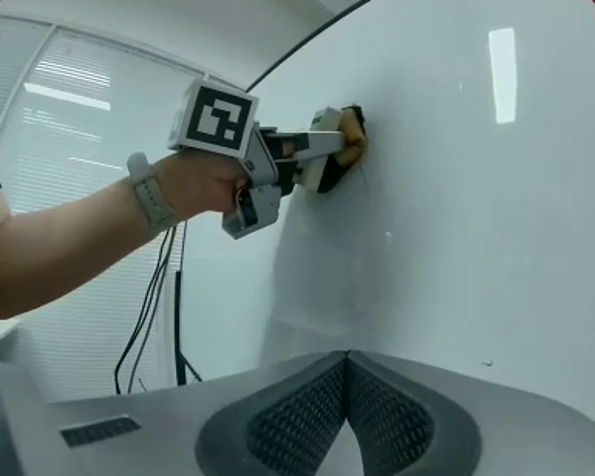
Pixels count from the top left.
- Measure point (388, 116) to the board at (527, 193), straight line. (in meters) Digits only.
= 0.187
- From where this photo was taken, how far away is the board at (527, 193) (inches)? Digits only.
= 5.2
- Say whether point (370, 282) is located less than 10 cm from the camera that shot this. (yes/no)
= no
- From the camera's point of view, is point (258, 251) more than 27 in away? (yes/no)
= no
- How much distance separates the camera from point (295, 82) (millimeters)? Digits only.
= 438
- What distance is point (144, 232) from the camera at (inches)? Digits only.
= 9.2
